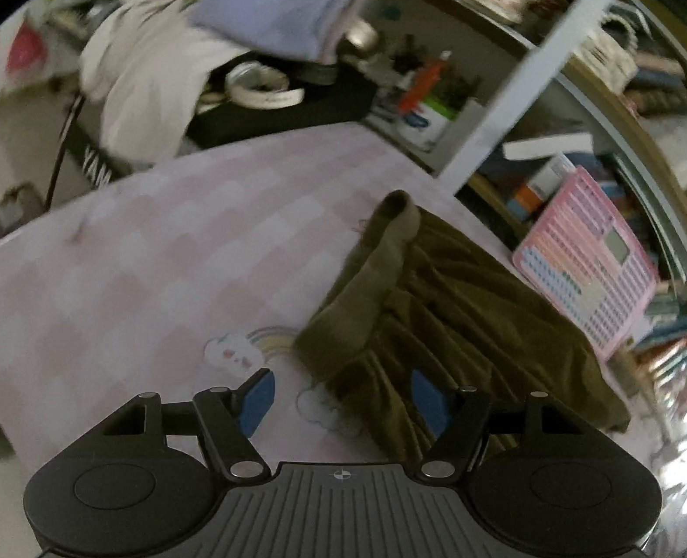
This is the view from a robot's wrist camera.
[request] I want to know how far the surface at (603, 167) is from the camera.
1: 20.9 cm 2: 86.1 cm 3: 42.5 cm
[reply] 3: 42.5 cm
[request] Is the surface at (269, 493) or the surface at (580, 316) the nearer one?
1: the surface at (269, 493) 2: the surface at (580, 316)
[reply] 1: the surface at (269, 493)
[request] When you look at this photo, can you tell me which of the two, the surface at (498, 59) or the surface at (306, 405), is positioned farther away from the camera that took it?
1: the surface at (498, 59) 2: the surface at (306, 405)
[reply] 1: the surface at (498, 59)
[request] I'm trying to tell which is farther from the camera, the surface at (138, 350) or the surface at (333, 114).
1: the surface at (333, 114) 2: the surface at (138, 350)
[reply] 1: the surface at (333, 114)
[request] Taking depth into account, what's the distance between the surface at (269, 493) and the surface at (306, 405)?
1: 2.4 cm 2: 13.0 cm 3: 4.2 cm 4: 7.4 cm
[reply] 2: 13.0 cm
